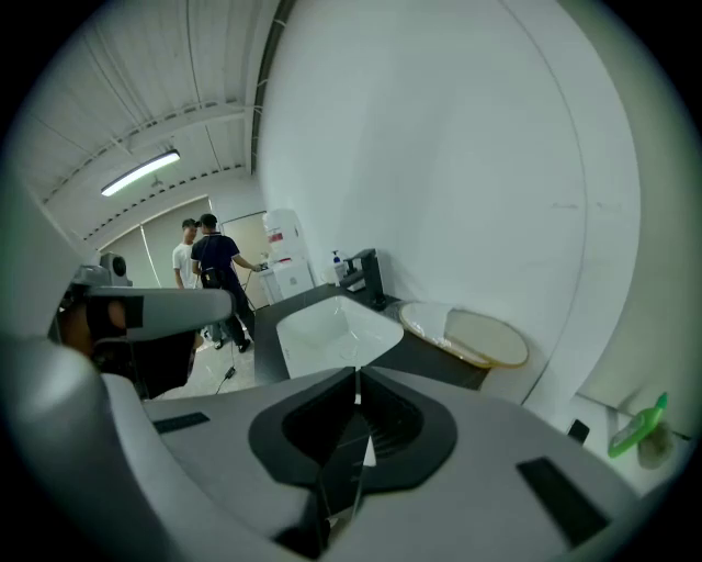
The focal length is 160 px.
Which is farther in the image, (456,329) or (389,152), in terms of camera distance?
(389,152)

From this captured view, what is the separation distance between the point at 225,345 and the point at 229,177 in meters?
2.911

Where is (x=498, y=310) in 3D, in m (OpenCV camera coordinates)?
(0.313, 0.061, 0.292)

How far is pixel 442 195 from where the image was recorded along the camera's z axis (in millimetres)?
316

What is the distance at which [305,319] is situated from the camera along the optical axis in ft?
2.019

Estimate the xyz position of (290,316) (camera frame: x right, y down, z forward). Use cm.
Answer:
(-24.6, 13.1, 59.9)

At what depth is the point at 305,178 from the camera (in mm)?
852

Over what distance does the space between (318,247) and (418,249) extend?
2.439ft

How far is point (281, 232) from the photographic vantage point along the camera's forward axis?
48.21 inches

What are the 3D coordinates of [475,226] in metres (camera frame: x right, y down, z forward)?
(0.244, -0.113, 0.283)

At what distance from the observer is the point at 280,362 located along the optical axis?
1.304 feet

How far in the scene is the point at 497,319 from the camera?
297mm

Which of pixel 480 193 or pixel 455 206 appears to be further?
pixel 455 206

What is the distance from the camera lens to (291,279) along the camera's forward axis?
1429 mm

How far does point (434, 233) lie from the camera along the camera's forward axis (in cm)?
36.8

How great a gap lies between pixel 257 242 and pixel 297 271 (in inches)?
74.52

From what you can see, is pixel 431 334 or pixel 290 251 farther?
pixel 290 251

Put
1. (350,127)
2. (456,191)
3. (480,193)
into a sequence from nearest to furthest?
(480,193), (456,191), (350,127)

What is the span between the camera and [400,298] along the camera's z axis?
0.556 meters

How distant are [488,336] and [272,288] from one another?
204.3cm

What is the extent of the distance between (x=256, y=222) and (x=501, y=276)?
130.79 inches

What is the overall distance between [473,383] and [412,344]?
0.497 feet

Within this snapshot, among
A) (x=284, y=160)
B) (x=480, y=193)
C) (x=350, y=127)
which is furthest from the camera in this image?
(x=284, y=160)
